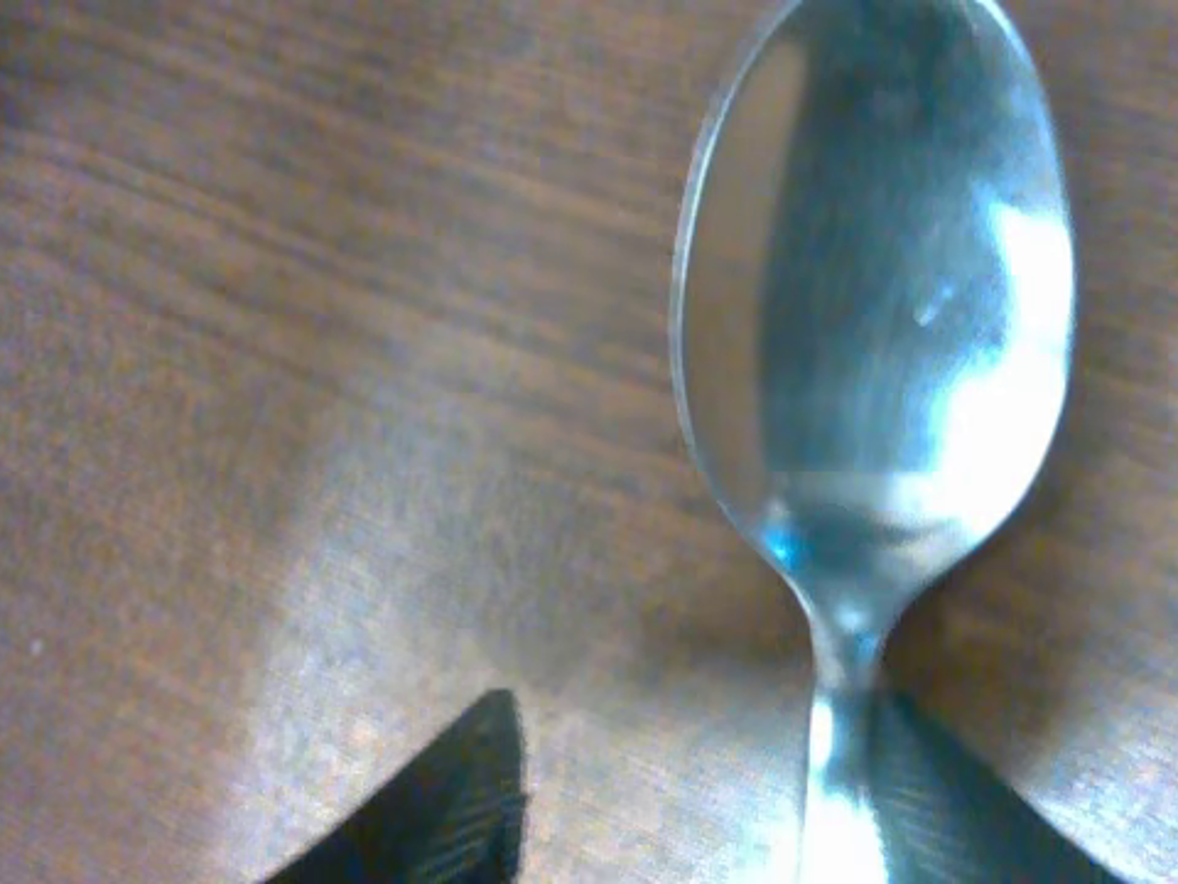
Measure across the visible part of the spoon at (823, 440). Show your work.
Real size ≈ 3.8 cm
Endpoints: (688, 440), (1051, 440)
Size in pixels = 1051 - 688 = 363 px
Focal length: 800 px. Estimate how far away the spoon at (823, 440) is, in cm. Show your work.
Distance from the camera = focal length × real size / size in pixels = 800 × 3.8 / 363 = 8.4 cm
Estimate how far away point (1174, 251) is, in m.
0.09
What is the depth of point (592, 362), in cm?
10.1
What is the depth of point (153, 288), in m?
0.11
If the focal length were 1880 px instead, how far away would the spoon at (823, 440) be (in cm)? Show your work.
Distance from the camera = focal length × real size / size in pixels = 1880 × 3.8 / 363 = 19.7 cm
